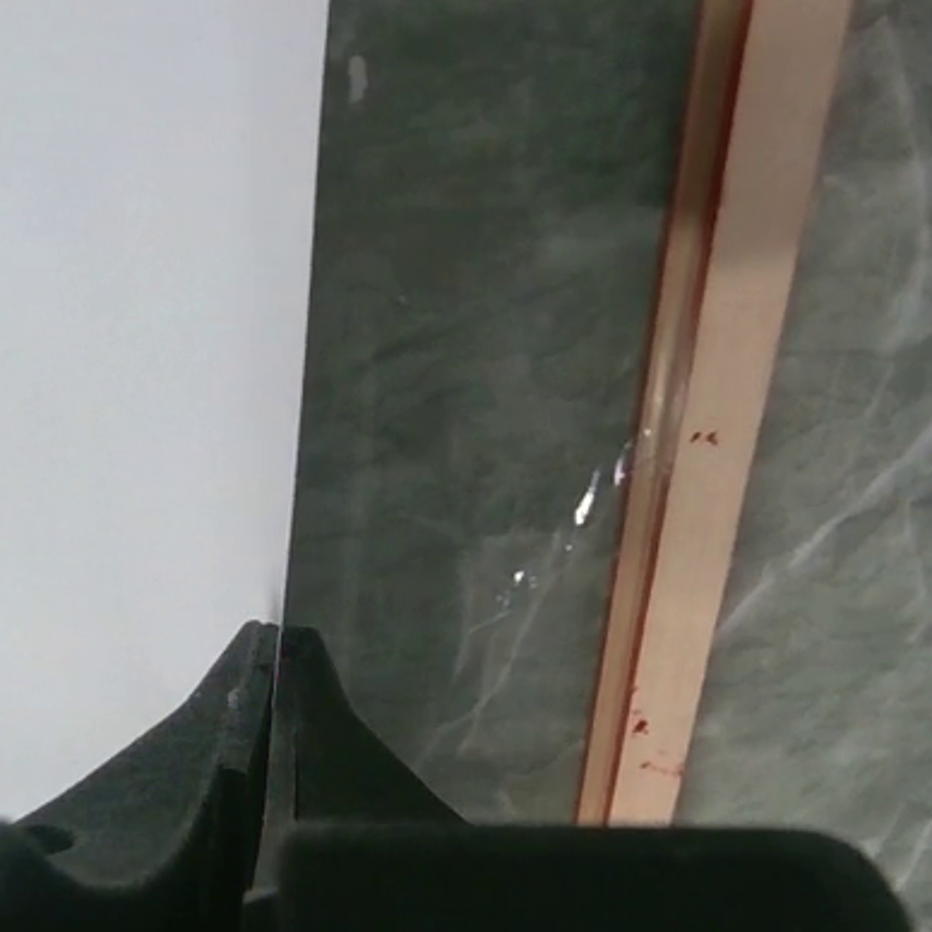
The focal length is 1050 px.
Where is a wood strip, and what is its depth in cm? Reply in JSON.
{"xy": [805, 22], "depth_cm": 16.7}
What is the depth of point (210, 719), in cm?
10.3
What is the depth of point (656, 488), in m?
0.222
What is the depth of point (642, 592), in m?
0.234
